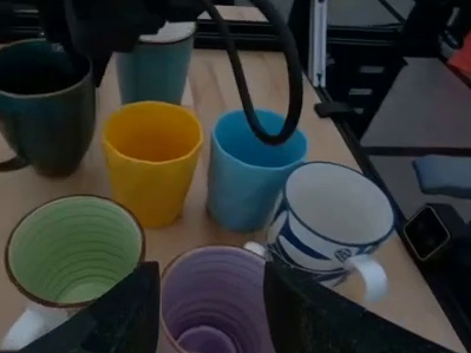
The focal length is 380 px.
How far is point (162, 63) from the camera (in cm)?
42.1
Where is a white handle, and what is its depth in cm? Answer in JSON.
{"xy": [360, 263], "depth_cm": 26.4}
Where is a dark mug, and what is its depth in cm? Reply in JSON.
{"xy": [37, 83], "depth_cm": 37.8}
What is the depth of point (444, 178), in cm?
41.4
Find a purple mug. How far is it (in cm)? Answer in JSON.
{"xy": [216, 344], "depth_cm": 31.0}
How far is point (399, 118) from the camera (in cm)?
223.4
